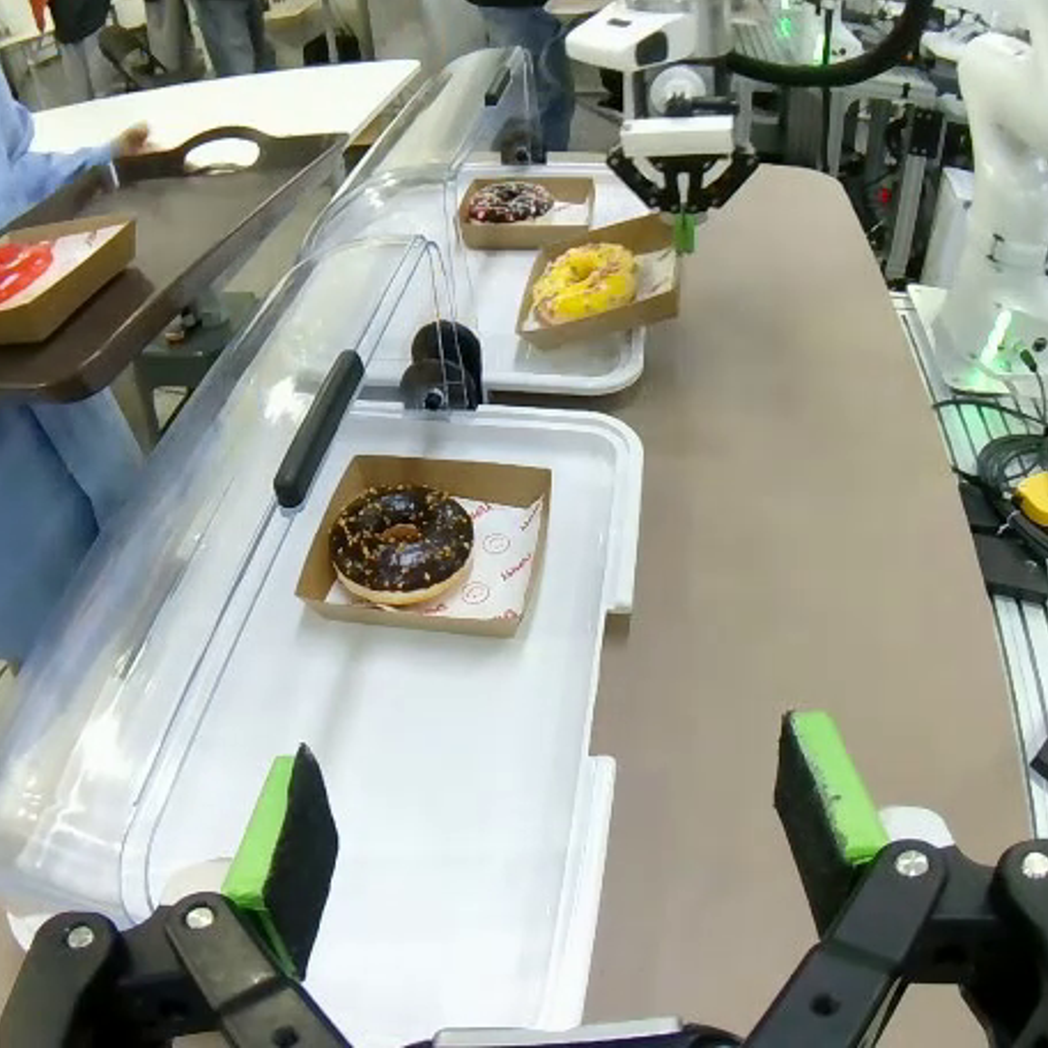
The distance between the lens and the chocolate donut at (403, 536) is 0.543 meters.
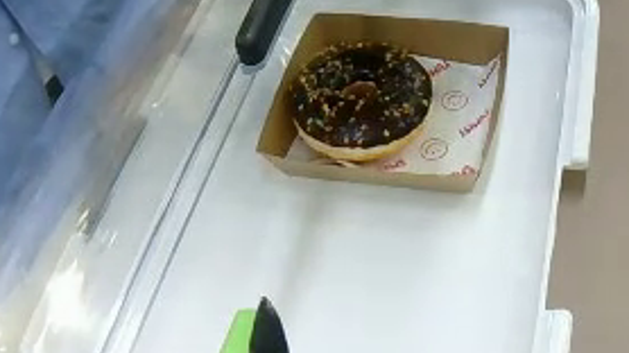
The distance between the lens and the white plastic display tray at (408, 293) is 0.453 meters.
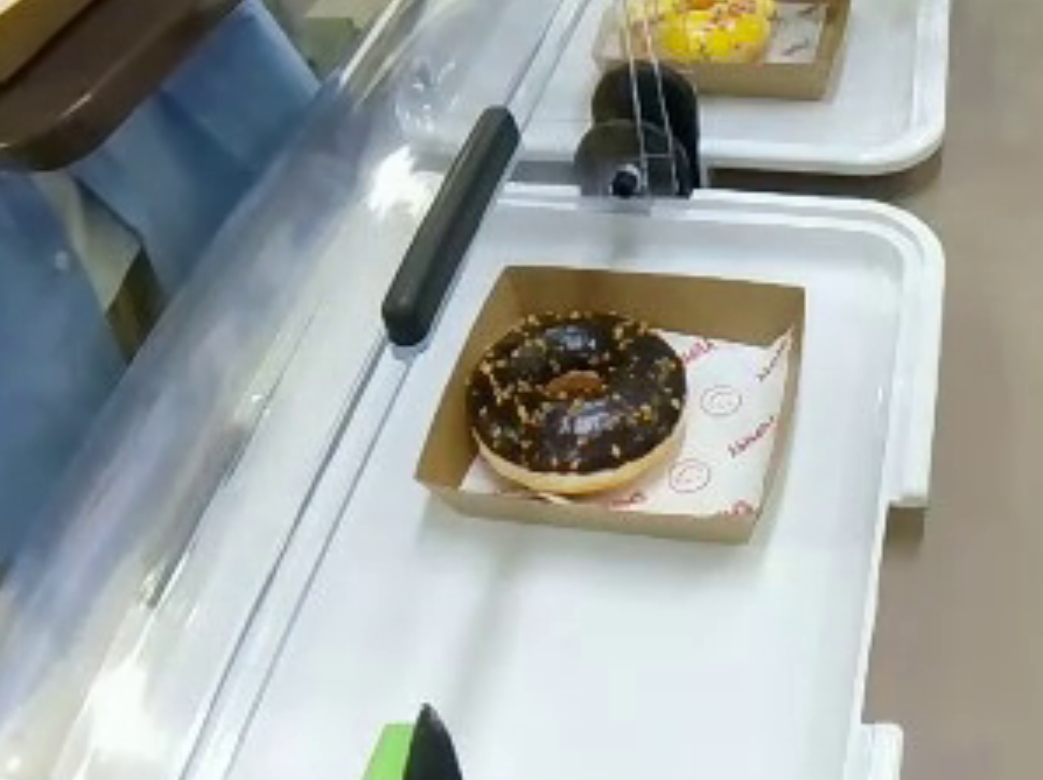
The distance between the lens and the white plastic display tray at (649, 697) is 0.454 meters.
